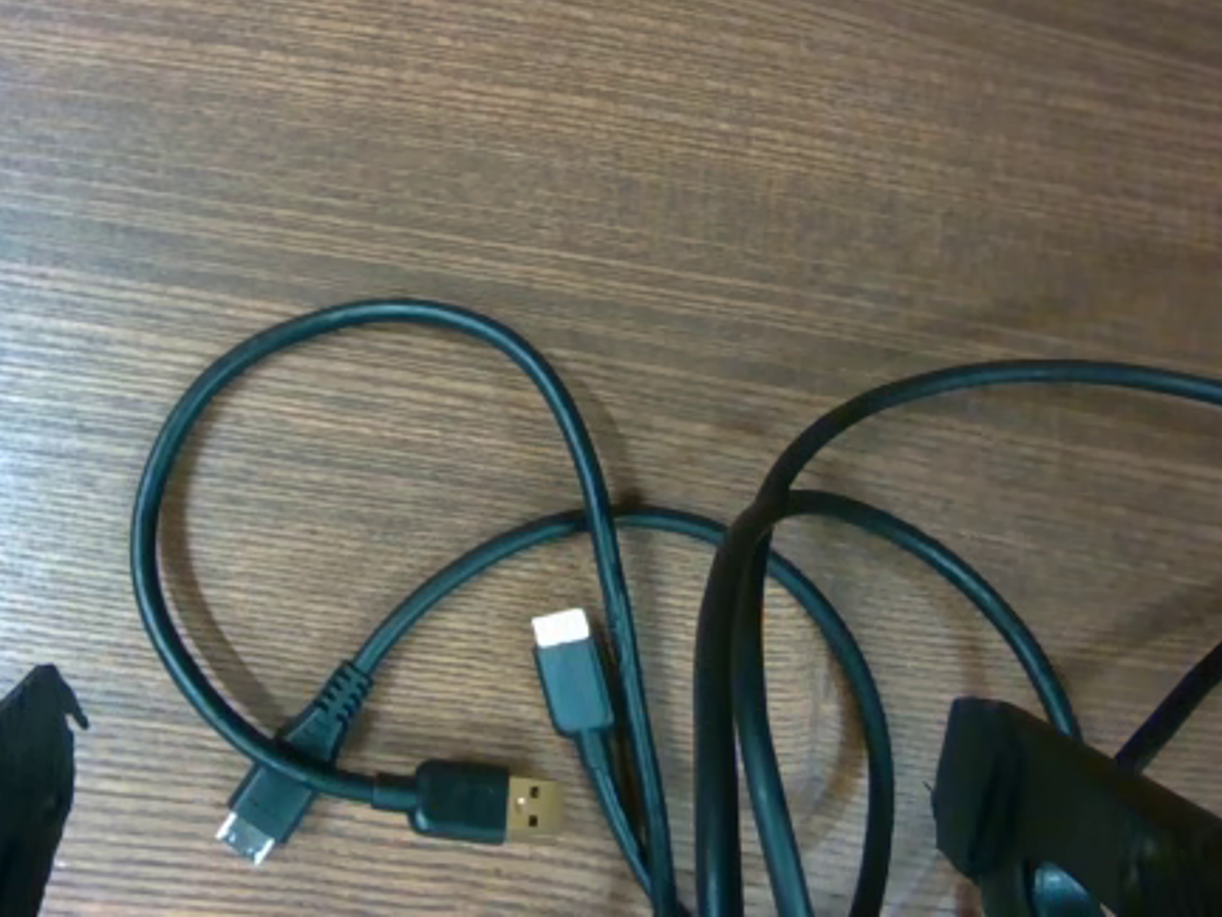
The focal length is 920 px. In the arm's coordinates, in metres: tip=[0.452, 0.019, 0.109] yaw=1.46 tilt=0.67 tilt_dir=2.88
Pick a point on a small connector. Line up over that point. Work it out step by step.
Small connector: pixel (569, 663)
Going straight down, the gripper lands at: (459, 676)
Gap right in the image ≈ 0.024 m
Gap up in the image ≈ 0.003 m
Image right, in the arm's axes = (cos(yaw), sin(yaw)) = (cos(1.46), sin(1.46)) = (0.111, 0.994)
Image up, in the arm's axes = (-sin(yaw), cos(yaw)) = (-0.994, 0.111)
Move = gap right × image right + gap up × image up = 0.024 × (0.111, 0.994) + 0.003 × (-0.994, 0.111) = (0.000, 0.024) m
Target = tip + move = (0.452, 0.019) + (0.000, 0.024) = (0.452, 0.043) m
Distance to move = √(0.000² + 0.024²) = 0.024 m
Lined up before the move (within 0.02 m)? 0.024 ≥ 0.02, so no
